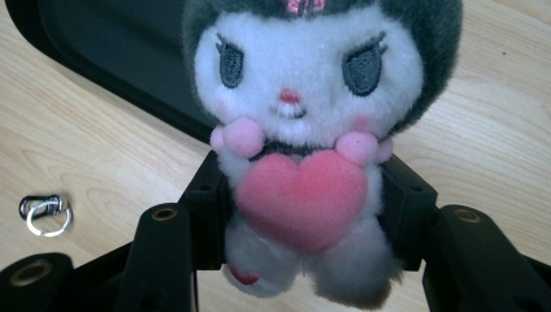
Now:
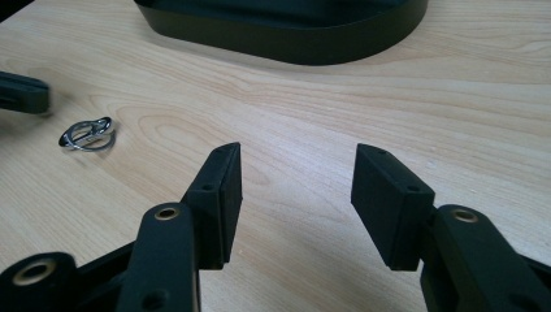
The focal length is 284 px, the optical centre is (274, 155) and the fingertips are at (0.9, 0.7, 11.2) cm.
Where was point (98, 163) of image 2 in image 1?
[66, 235]
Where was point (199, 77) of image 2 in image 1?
[130, 145]
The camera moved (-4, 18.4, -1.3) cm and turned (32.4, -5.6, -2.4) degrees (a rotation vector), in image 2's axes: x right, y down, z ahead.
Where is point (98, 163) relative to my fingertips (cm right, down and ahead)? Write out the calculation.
Match in image 1: (66, 235)
Lens distortion: small
With the camera's turn undone = (66, 235) rotated by (-32.4, 5.6, 2.4) degrees = (27, 439)
Shift in y = 439 - 163 = 276 px
Pixels from centre = 439 - 155 = 284 px
Depth = (focal length * move down - pixels from centre * move ahead) / shift = (284 * 18.4 - 284 * (-1.3)) / 276 = (5225.6 - (-369.2)) / 276 = 5594.8 / 276 = 20.3 cm
Right of the camera: about -12.8 cm
Down from the camera: about 0.5 cm
Offset = (right, down, depth) - fingertips = (-12.8, 0.5, 20.3) - (0.9, 0.7, 11.2) = (-13.7, -0.2, 9.1) cm
Between the fingers? no
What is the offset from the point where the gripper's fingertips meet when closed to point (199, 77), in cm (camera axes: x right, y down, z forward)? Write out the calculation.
Match in image 1: (130, 145)
Lens distortion: small
With the camera's turn undone = (130, 145) rotated by (-32.4, 5.6, 2.4) degrees = (143, 311)
Shift in y = 311 - 77 = 234 px
Pixels from centre = 311 - 155 = 156 px
Depth = (focal length * move down - pixels from centre * move ahead) / shift = (284 * 18.4 - 156 * (-1.3)) / 234 = (5225.6 - (-202.8)) / 234 = 5428.4 / 234 = 23.2 cm
Right of the camera = (x - centre x) * depth / focal length = (199 - 274) * 23.2 / 284 = -6.1 cm
Down from the camera = (y - centre y) * depth / focal length = (77 - 155) * 23.2 / 284 = -6.4 cm
Offset = (right, down, depth) - fingertips = (-6.1, -6.4, 23.2) - (0.9, 0.7, 11.2) = (-7.0, -7.1, 12.0) cm
Between the fingers? no
